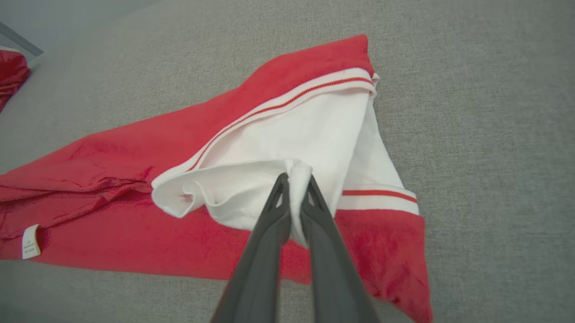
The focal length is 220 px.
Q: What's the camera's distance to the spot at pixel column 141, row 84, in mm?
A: 252mm
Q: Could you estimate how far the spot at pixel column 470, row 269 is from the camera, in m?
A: 0.117m
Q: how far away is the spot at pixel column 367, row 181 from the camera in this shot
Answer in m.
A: 0.127m
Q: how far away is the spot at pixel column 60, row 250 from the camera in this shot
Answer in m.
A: 0.206m
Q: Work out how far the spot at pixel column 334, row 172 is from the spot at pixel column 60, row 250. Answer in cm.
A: 27.8cm
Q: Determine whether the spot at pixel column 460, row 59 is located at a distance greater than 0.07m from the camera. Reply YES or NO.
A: YES
